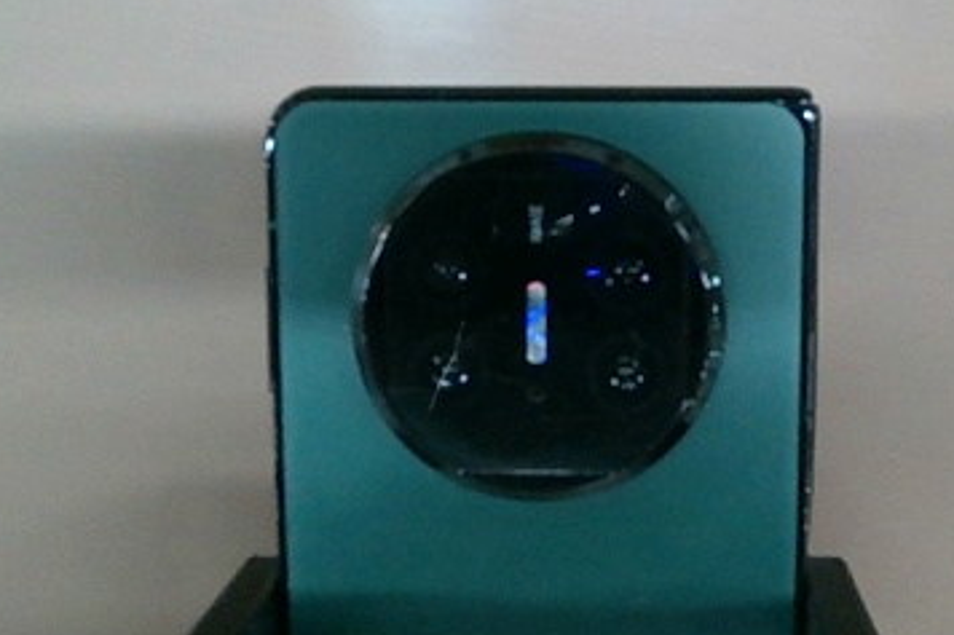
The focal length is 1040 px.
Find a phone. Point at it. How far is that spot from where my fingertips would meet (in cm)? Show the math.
Where the fingertips would meet: at (543, 597), depth ≈ 16.4 cm
Phone: at (542, 293), depth ≈ 12.7 cm
Forward = object depth - fingertip depth = 12.7 - 16.4 = -3.7 cm
Right of the fingertips ≈ 0.2 cm
Down from the fingertips ≈ -5.1 cm
Distance = √(forward² + right² + down²) = √((-3.7)² + 0.2² + (-5.1)²) = 6.3 cm
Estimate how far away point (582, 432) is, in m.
0.129
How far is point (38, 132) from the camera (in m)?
0.192
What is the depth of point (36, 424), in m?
0.200
